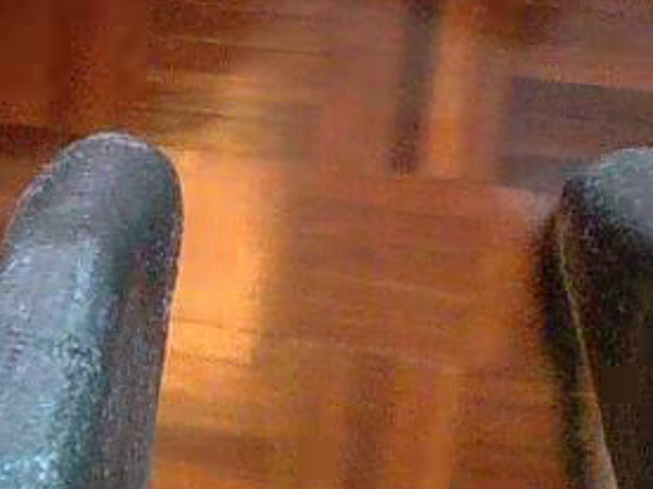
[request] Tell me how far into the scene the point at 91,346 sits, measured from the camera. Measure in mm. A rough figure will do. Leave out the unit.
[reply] 64
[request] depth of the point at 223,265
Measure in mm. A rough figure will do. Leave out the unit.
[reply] 694
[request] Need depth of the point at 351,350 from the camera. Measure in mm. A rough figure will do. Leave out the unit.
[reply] 691
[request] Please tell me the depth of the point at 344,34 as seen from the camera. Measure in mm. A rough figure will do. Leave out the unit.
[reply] 665
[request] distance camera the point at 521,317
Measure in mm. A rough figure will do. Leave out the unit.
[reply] 678
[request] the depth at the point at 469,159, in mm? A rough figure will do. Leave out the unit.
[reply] 667
